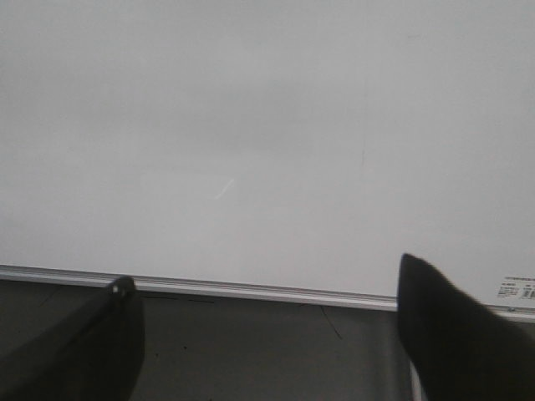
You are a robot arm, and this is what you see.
Input: How far forward along the approach axis does the whiteboard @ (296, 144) sit relative to the gripper's fingertips? Tell me briefly.
Output: That'd be 224 millimetres.
Input: Relative to where the hand is now, is the whiteboard left or right? Tell me briefly.
Output: The answer is right.
